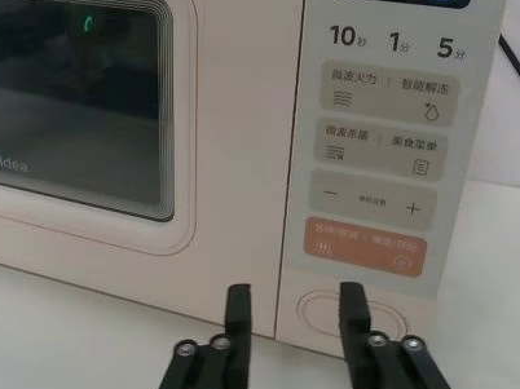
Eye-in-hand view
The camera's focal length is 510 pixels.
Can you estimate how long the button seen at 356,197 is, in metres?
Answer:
Somewhere around 0.06 metres.
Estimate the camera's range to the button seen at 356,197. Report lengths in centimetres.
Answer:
The camera is 24 centimetres from the button seen at 356,197.
